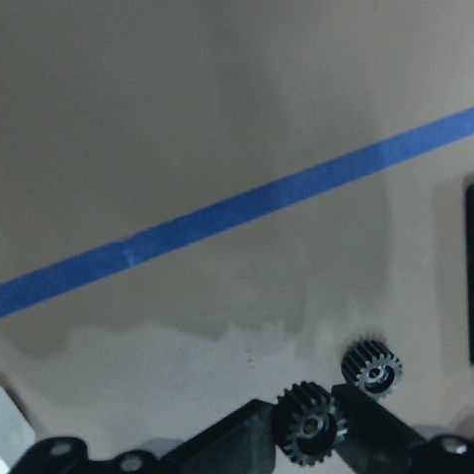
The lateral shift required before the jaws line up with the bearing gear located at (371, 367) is 3 cm right.
